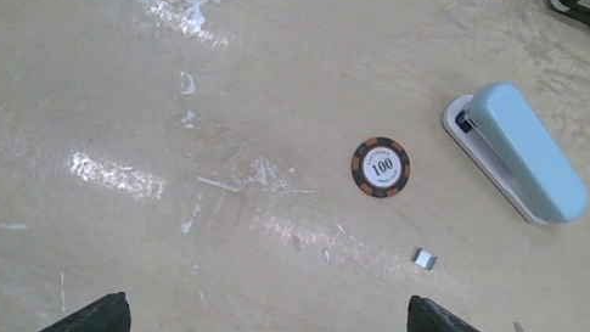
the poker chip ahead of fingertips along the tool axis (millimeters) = 177
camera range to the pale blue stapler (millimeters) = 310
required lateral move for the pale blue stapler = right
